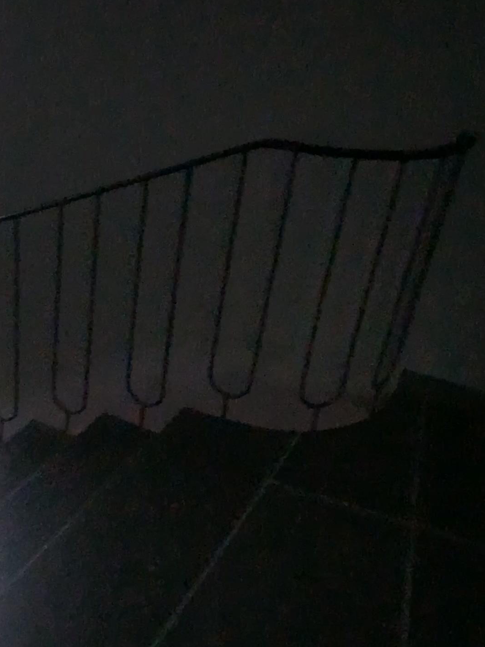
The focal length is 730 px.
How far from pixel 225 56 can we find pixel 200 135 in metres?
0.27

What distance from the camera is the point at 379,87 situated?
86.8 inches

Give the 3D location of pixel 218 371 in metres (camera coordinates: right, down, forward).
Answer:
(-0.09, 0.18, 2.76)

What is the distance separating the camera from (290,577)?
5.87 ft

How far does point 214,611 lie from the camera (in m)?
1.67

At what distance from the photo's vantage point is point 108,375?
2951 millimetres

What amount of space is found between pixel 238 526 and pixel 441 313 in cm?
105

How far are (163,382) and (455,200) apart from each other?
1.15m

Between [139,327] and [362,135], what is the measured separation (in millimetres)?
1137

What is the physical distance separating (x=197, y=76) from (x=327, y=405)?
1.28 m

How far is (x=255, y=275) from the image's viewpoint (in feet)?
8.32

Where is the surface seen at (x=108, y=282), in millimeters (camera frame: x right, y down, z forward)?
(-509, -155, 2754)

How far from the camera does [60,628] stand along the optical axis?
157cm

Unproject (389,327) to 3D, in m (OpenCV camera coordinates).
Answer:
(0.51, 0.01, 2.56)

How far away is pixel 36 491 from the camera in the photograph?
2187mm

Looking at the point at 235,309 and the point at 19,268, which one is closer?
the point at 235,309

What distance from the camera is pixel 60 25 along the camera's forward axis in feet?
7.89

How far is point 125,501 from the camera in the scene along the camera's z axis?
6.37 feet

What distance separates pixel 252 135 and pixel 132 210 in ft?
1.73
